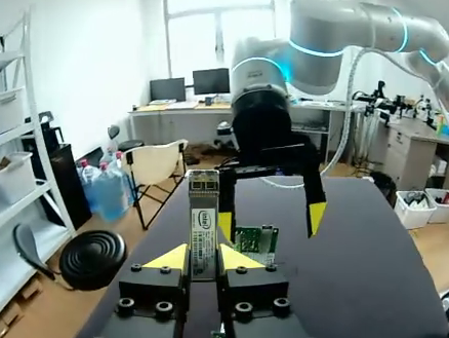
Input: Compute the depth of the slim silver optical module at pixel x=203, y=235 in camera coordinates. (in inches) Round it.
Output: 4 in.
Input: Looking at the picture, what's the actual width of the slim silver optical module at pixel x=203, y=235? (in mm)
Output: 13 mm.
